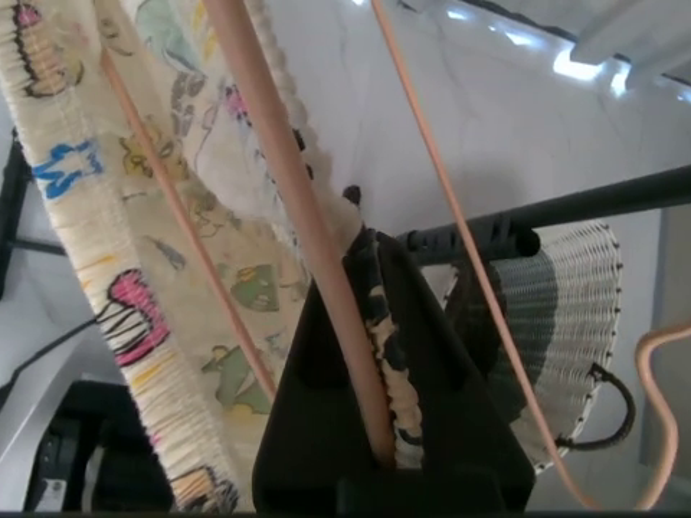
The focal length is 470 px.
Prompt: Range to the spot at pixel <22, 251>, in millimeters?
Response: Estimated at 939mm.

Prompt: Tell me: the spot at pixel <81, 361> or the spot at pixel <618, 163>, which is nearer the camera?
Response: Should be the spot at pixel <81, 361>.

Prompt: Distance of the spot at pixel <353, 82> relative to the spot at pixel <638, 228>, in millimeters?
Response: Looks like 882mm.

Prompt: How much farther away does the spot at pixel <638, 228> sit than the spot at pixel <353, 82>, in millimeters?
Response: About 193mm further away.

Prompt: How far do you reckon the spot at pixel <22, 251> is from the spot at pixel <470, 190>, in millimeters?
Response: Just about 1031mm.

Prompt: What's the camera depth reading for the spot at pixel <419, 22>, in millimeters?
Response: Somewhere near 1174mm.

